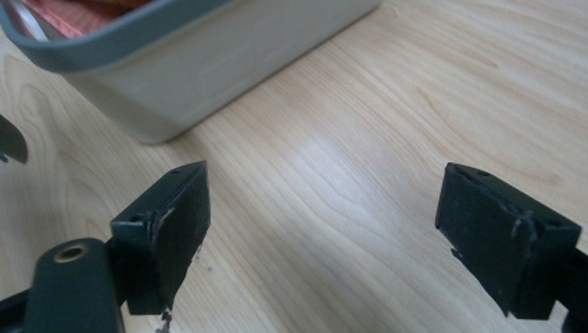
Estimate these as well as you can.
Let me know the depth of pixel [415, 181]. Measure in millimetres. Around 179 mm
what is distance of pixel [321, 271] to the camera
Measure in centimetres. Around 15.8 cm
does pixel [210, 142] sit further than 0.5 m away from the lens No
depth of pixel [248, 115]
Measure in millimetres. Around 217 mm
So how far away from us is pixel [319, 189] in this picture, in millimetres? Around 182 mm
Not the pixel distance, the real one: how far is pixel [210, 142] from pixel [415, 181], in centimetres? Around 13.5 cm
